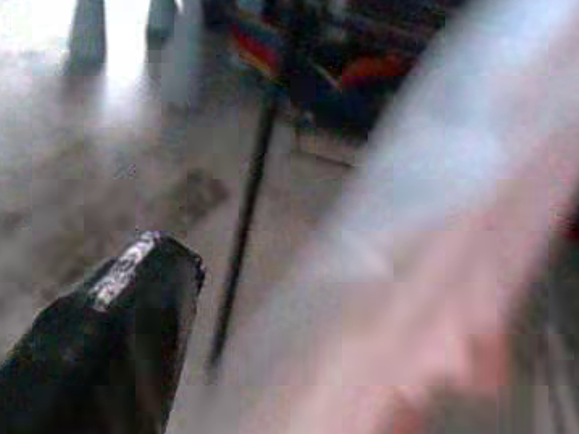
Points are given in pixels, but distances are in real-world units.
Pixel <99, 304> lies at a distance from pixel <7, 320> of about 36.2 inches.
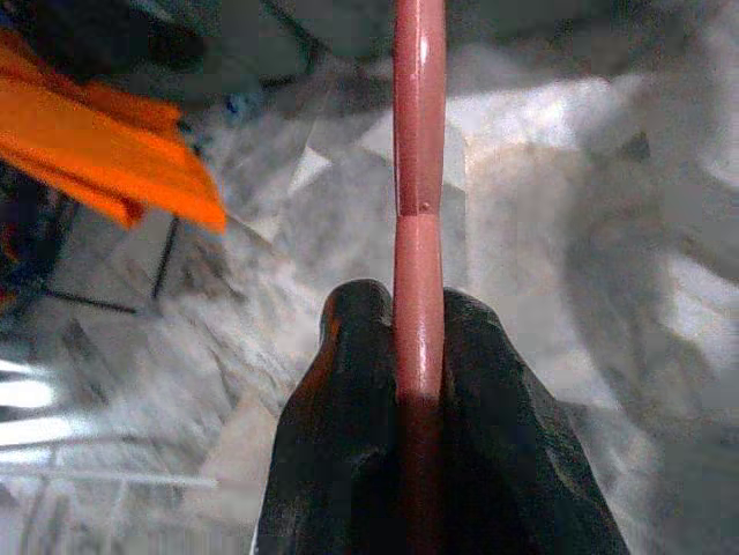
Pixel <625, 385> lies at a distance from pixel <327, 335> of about 29.3 inches.
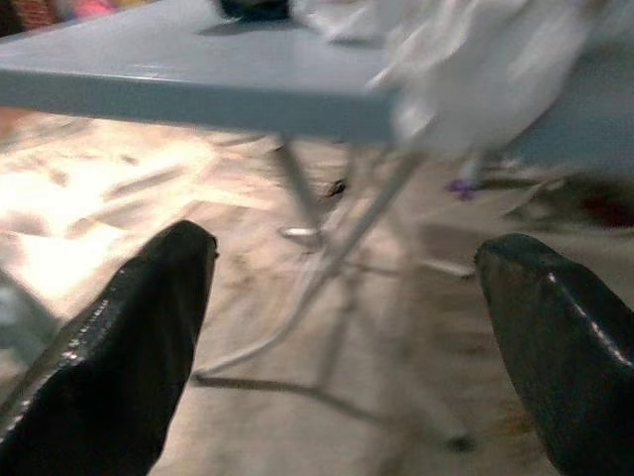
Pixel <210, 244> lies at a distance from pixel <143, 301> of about 1.2 inches.
